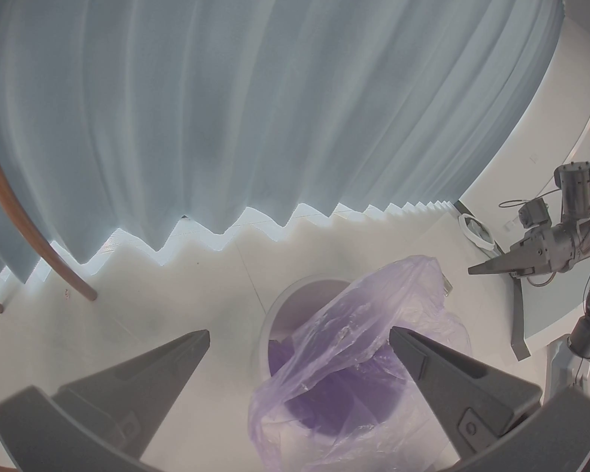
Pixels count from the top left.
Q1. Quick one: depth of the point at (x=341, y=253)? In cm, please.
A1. about 67.8 centimeters

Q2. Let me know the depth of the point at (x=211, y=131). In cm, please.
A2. about 32.3 centimeters

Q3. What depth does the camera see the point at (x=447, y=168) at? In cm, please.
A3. about 94.4 centimeters

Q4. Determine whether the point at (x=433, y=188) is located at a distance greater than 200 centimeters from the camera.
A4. no

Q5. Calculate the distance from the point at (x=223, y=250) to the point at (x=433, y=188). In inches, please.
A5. about 51.6 inches

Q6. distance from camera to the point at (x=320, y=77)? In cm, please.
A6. about 33.8 centimeters

